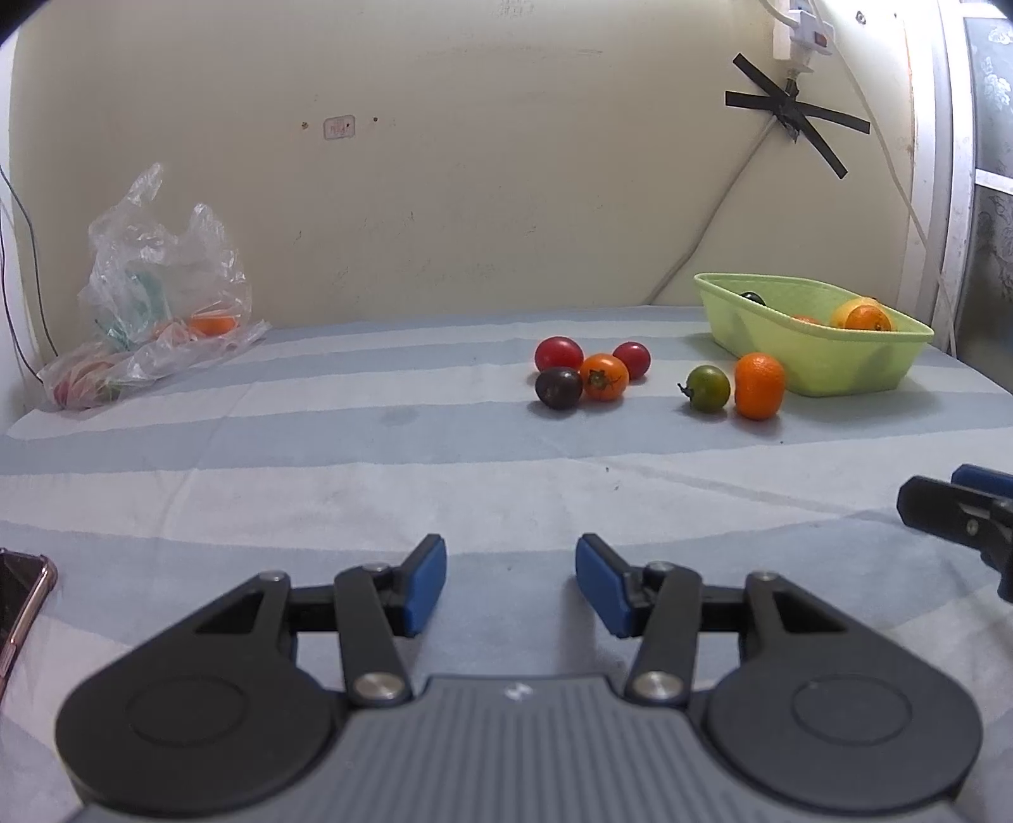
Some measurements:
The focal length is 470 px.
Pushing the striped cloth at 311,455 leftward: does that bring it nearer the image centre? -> no
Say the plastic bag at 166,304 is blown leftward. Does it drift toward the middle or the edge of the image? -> the edge
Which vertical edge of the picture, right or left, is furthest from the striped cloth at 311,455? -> right
